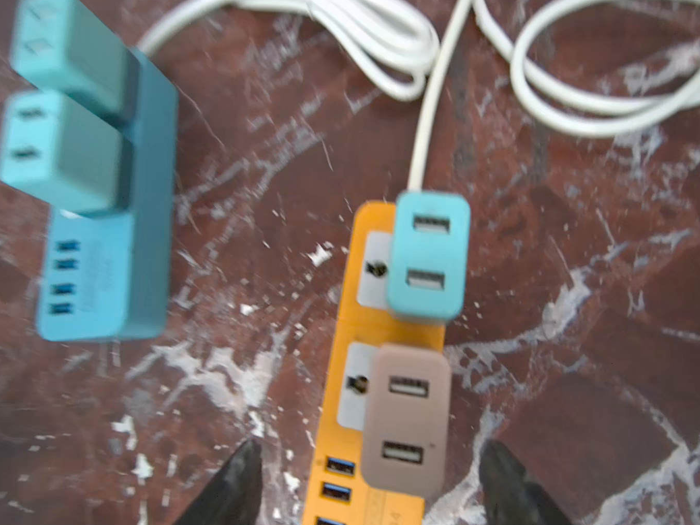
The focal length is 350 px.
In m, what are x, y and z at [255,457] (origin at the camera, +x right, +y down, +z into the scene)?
(-0.024, 0.046, 0.091)

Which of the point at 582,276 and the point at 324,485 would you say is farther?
the point at 582,276

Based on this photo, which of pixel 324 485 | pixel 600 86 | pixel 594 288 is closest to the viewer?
pixel 324 485

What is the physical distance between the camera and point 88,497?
7.80 inches

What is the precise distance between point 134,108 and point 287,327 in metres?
0.141

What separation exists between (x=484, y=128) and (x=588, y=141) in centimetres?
5.8

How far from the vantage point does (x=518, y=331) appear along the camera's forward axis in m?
0.179

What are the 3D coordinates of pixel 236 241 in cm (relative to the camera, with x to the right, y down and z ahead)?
(-6.8, -1.2, 21.4)

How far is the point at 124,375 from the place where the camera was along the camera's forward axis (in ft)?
0.685

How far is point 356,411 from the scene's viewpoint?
151mm

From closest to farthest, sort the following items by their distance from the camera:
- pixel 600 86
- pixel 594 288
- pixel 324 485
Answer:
pixel 324 485, pixel 594 288, pixel 600 86

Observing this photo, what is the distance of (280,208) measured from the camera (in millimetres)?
214

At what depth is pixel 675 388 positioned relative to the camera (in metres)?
0.162

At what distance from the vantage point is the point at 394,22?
20.0 cm

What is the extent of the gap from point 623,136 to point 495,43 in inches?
3.52

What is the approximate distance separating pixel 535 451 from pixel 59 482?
254 millimetres

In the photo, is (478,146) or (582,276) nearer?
(582,276)

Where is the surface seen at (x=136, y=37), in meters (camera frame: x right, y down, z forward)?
(-0.154, -0.152, 0.259)

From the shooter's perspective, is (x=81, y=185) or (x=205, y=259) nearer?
(x=81, y=185)

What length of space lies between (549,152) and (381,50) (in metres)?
0.109

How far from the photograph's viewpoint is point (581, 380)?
169 mm

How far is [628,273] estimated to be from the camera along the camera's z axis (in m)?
0.175

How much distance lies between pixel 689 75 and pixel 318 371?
26.3cm
